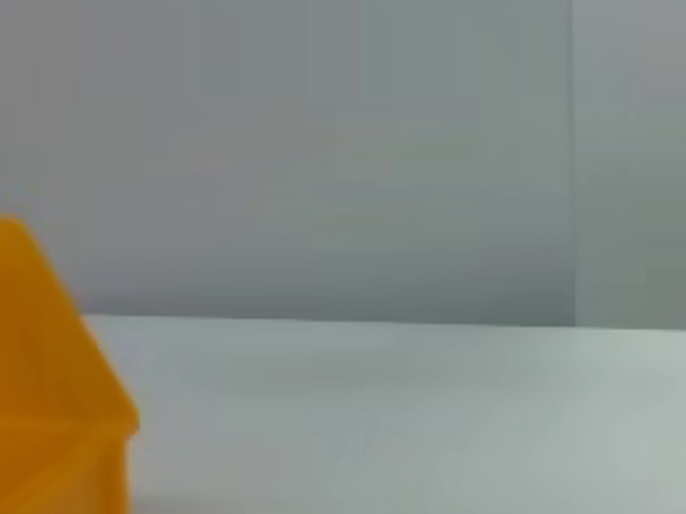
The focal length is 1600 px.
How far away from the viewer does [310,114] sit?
836mm

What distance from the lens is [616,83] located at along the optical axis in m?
2.313

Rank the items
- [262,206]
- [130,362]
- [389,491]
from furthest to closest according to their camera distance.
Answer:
[262,206]
[130,362]
[389,491]

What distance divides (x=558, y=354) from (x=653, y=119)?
5.328 feet

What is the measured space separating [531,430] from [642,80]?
173.7 centimetres

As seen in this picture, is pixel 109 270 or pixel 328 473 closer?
pixel 328 473

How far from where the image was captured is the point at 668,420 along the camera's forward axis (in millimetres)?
642

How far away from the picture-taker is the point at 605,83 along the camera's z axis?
231.6 cm

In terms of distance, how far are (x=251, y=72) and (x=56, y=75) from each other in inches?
4.25

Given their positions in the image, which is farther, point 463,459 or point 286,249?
point 286,249

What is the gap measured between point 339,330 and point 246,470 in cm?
20.4

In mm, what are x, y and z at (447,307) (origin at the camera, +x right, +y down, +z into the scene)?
(55, 26, 845)

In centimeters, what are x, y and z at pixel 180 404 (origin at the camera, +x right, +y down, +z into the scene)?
(-7.0, 6.4, 69.0)

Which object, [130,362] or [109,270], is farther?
[109,270]

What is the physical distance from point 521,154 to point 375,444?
0.243 meters

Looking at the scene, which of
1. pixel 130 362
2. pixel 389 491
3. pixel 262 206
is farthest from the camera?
pixel 262 206

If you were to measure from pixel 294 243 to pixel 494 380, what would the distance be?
7.26 inches

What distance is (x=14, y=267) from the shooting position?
18.26 inches

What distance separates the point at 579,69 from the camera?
2321mm

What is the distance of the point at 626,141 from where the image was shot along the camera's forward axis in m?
2.326

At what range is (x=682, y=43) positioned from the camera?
2.284 metres

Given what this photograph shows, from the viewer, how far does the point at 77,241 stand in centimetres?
87.5

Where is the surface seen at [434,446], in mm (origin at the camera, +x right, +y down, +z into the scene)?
(35, 73, 622)
